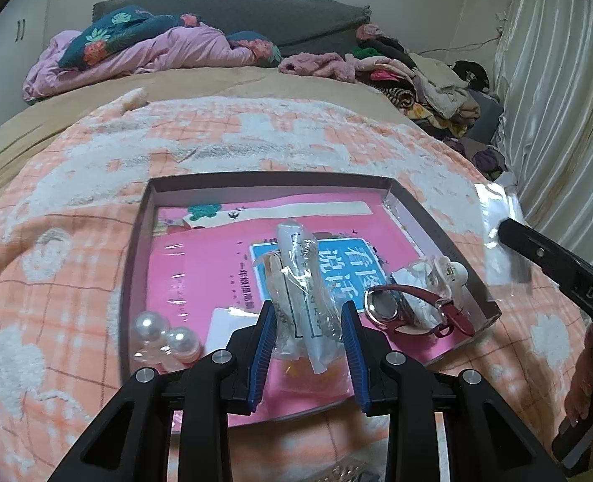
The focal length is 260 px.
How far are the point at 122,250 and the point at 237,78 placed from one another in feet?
2.969

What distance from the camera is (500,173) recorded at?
1152 mm

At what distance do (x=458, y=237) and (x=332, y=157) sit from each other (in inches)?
9.52

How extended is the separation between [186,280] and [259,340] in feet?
0.429

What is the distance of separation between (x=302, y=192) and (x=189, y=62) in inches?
47.11

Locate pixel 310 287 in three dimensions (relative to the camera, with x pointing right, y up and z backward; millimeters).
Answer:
(6, -20, -110)

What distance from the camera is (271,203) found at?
0.946 ft

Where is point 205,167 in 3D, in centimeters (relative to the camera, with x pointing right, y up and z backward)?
(-12.3, 9.9, -32.1)

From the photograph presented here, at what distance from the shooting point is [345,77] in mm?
1172

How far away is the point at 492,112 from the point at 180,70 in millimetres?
1972

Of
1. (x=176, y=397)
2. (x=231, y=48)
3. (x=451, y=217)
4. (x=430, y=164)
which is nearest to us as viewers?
(x=176, y=397)

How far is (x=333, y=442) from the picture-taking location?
0.422 ft

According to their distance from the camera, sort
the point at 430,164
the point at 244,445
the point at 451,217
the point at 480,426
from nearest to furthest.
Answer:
the point at 480,426 → the point at 244,445 → the point at 451,217 → the point at 430,164

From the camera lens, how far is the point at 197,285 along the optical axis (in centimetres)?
19.4

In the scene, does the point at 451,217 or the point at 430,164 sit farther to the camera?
the point at 430,164

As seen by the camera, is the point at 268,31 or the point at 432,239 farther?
the point at 268,31

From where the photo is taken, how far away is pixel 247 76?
0.894 m

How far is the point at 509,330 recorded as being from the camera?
20.9cm

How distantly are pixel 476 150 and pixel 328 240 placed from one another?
156.7 cm

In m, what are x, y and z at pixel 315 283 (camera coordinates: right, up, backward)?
(0.008, -0.019, -0.113)

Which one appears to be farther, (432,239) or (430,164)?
(430,164)

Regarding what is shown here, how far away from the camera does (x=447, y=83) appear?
4.088 ft

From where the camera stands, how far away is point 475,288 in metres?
0.215
